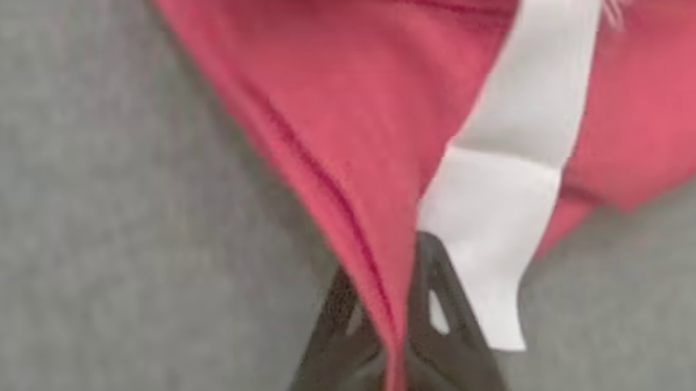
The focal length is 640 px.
Operator: For my depth test, please say which of pixel 237,266 and pixel 458,375 is the farther object.
Robot: Pixel 237,266
Operator: depth of pixel 301,255
[inches]
Robot: 4.3 inches
Operator: Depth reading at pixel 454,369, in inches?
Robot: 3.0 inches
Operator: Quick one: depth of pixel 200,368, in inches?
Robot: 3.9 inches
Operator: So is pixel 597,284 further from the camera than 3 inches, would you say?
Robot: Yes
Operator: Compute the depth of pixel 658,215 in camera coordinates. [inches]
Robot: 5.9 inches
Operator: Estimate, in the real 3D scene, the distance from pixel 237,266 to pixel 597,284. [inches]
Robot: 3.2 inches
